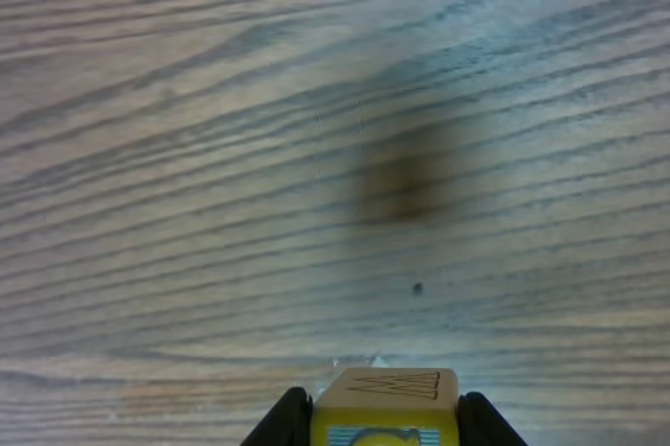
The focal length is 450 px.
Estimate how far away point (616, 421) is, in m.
0.191
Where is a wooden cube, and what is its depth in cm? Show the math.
Location: (383, 423)
Opposite edges: (311, 434), (457, 434)
Size in the image = 457 − 311 = 146 px
Actual size ≈ 2.5 cm
Depth = focal length × actual size / size in the image = 450 × 2.5 / 146 = 7.7 cm
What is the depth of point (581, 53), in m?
0.156
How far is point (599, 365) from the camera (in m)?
0.185
